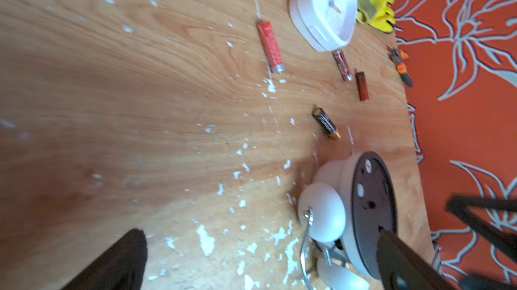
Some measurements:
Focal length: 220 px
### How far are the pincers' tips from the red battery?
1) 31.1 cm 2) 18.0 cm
2)

